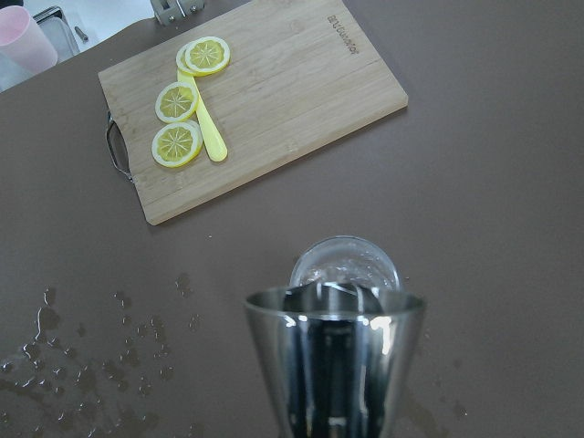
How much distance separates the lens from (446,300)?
0.416m

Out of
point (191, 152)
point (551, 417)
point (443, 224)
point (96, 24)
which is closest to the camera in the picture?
point (551, 417)

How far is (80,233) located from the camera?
1.664ft

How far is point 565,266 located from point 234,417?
0.351 meters

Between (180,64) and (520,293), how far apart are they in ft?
1.531

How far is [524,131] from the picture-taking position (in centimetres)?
46.1

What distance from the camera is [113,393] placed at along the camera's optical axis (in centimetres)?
43.7

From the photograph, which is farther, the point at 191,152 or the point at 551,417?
the point at 191,152

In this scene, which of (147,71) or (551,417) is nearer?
(551,417)

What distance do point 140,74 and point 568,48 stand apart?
52.0cm

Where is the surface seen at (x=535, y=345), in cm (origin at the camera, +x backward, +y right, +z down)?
(-39.1, 22.4, 11.5)

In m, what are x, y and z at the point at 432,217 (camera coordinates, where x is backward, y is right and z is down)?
(-0.446, 0.147, -0.004)

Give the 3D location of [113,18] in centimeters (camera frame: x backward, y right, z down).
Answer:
(-76.7, -32.4, -36.8)

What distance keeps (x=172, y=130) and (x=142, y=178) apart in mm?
66

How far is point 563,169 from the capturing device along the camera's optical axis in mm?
441

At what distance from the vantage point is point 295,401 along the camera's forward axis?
0.682 ft

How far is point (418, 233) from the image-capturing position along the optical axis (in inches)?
17.43

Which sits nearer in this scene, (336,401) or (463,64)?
(336,401)

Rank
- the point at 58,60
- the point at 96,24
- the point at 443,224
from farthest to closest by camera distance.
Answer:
the point at 96,24, the point at 58,60, the point at 443,224

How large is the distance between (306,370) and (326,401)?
18 mm

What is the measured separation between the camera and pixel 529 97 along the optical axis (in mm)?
474

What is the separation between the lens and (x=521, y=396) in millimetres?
379

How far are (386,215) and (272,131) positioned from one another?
0.535 ft
